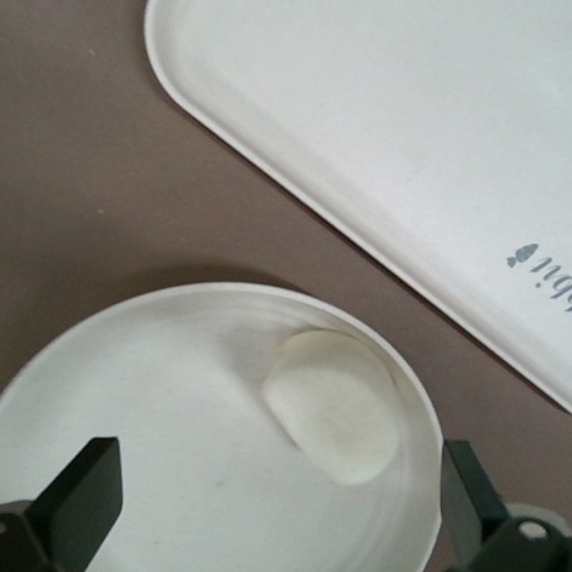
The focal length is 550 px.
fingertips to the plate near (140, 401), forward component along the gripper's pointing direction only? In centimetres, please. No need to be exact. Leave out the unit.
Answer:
7
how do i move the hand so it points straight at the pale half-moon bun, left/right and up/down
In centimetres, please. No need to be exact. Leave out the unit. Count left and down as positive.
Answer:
-2, 0
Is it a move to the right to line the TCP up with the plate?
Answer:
No
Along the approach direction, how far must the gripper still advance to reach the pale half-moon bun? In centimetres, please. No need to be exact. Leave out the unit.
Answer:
5
